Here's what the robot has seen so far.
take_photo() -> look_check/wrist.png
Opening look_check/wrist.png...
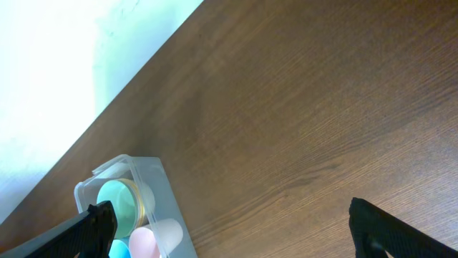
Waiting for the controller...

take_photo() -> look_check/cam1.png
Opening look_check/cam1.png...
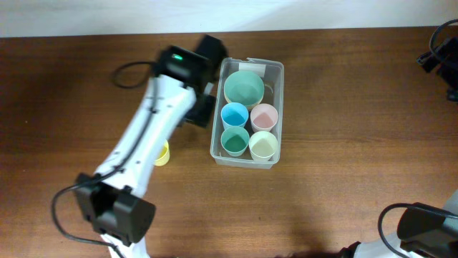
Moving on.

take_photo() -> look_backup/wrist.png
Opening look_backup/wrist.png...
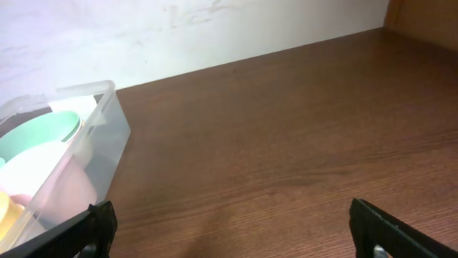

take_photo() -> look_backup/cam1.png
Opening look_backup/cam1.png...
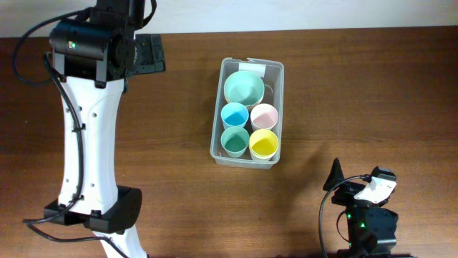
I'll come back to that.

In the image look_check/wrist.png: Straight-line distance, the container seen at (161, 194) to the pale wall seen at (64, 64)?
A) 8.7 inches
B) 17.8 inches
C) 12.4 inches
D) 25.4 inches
C) 12.4 inches

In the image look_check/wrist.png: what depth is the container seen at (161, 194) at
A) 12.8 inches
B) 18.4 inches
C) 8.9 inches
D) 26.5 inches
B) 18.4 inches

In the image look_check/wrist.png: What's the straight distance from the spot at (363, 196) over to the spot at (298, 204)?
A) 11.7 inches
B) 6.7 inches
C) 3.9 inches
C) 3.9 inches

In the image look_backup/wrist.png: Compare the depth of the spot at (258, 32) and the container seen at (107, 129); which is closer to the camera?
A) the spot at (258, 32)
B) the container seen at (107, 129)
B) the container seen at (107, 129)

